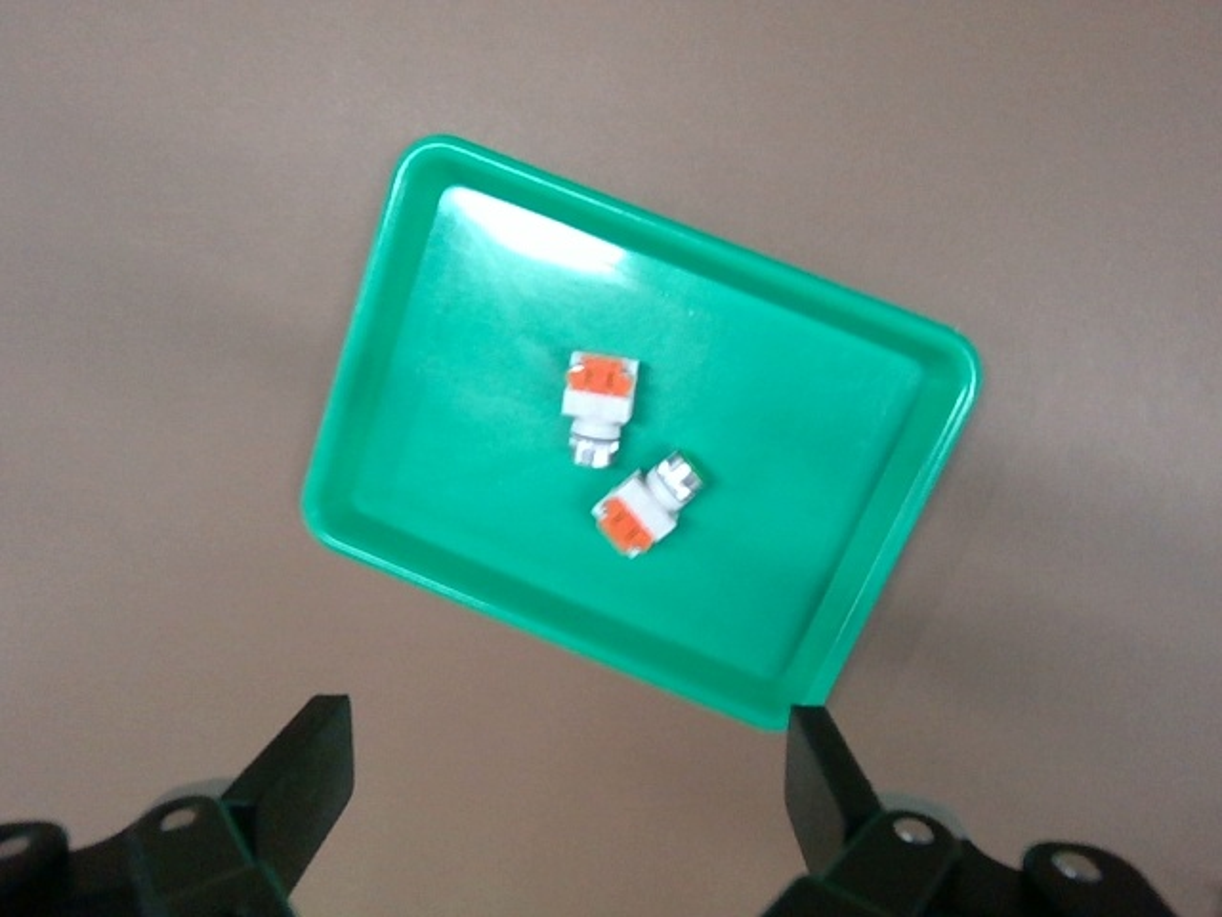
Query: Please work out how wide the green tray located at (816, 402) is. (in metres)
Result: Best guess: 0.332 metres.
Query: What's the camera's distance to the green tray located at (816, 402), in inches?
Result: 16.7 inches or so.
